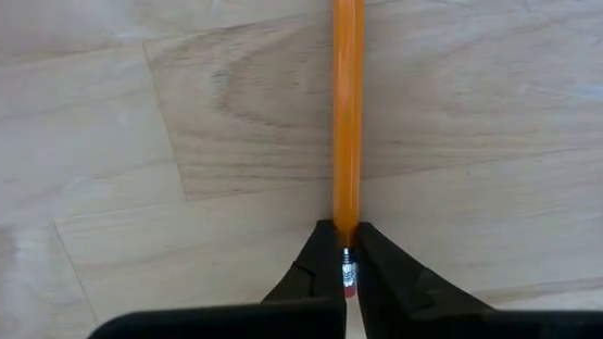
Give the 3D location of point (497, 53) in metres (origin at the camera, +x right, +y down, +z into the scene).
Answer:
(0.050, -0.030, 0.087)

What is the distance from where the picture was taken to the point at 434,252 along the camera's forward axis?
4.21 inches

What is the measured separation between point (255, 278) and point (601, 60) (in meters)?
0.114

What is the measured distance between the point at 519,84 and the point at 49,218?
13.7 cm

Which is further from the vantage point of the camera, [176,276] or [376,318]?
[176,276]

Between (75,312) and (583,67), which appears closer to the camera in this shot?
(583,67)

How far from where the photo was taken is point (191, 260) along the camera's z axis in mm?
109

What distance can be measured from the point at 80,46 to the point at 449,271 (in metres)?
0.121

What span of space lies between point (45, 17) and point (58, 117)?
24 mm

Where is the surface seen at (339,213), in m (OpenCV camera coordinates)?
(0.011, 0.012, 0.098)

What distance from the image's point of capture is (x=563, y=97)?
9.0 cm

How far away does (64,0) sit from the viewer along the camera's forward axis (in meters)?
0.086

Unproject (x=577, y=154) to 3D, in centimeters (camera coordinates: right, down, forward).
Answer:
(7.8, -0.4, 9.5)

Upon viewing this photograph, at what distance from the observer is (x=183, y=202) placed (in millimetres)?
103

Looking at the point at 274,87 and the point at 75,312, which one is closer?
the point at 274,87

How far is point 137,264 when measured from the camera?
110mm

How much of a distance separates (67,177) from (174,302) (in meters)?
0.049

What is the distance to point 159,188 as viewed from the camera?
0.102m

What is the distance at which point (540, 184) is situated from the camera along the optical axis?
9.9 cm

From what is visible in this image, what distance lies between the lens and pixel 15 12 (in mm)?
87

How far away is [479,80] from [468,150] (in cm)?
1.9
